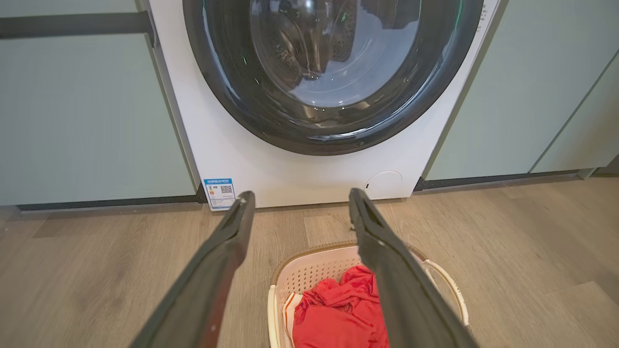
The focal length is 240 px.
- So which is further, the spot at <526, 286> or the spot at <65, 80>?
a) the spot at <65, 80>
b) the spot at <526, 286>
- b
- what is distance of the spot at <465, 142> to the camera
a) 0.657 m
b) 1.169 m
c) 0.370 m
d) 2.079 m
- a
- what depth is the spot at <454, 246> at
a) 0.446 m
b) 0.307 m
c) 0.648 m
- c
